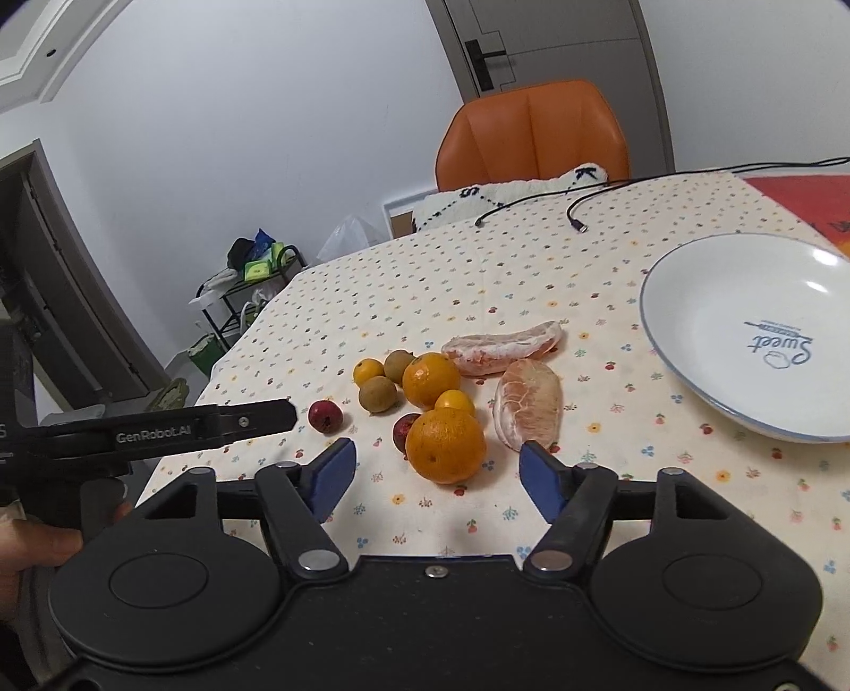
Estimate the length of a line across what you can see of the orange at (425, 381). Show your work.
True size ≈ 3.7 cm
Edges: (405, 396), (451, 362)
Size in the image = √((451 - 405)² + (396 - 362)²) = 57 px
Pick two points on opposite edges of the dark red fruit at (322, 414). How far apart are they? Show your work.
True size ≈ 2.6 cm
Edges: (310, 405), (339, 427)
Size in the image = √((339 - 310)² + (427 - 405)²) = 36 px
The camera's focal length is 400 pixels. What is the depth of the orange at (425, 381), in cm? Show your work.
Distance from the camera = focal length · true size / size in the image = 400 · 3.7 / 57 = 26.0 cm
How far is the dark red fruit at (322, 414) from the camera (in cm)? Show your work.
Distance from the camera = focal length · true size / size in the image = 400 · 2.6 / 36 = 28.9 cm
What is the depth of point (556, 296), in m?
0.322
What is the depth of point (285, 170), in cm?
164.7
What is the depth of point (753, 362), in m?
0.189
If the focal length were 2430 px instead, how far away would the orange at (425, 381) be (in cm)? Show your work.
Distance from the camera = focal length · true size / size in the image = 2430 · 3.7 / 57 = 157.7 cm
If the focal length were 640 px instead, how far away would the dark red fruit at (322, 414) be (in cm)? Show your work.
Distance from the camera = focal length · true size / size in the image = 640 · 2.6 / 36 = 46.2 cm
